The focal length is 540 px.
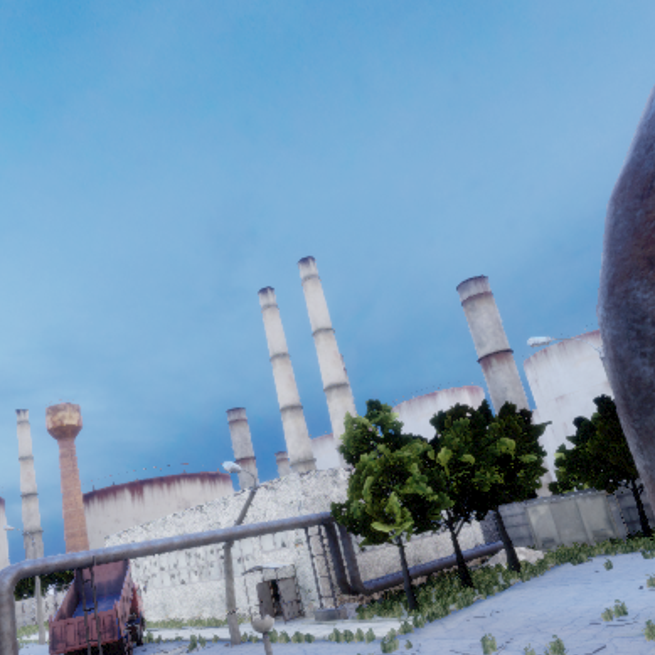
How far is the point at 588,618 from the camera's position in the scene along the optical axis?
677 inches

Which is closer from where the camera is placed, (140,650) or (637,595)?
(637,595)

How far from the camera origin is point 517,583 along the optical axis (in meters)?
26.8

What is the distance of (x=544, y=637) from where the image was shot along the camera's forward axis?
15.8 meters

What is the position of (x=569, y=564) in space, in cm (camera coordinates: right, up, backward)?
(1338, -1348, -3002)

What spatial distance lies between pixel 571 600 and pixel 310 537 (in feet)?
43.4

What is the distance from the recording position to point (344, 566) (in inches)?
1100

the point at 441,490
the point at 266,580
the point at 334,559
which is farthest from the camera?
the point at 266,580

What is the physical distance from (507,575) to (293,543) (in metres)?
11.6

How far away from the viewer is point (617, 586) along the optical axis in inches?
849

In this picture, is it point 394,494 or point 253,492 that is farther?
point 394,494

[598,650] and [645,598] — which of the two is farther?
[645,598]

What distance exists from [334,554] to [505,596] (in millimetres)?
8775

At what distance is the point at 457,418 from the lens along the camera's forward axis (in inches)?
1301

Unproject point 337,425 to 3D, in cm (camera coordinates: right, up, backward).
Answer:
(75, -1010, -5315)

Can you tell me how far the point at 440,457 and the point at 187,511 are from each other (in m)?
20.0

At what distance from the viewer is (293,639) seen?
21608 mm

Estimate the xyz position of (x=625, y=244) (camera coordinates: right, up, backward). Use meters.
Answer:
(0.67, 0.17, -1.37)

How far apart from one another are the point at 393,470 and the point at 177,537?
33.1 feet

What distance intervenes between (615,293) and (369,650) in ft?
66.2

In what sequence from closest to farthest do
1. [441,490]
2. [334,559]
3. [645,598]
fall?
[645,598]
[441,490]
[334,559]

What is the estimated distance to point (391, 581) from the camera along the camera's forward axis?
28.6m

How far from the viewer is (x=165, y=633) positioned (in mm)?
32063
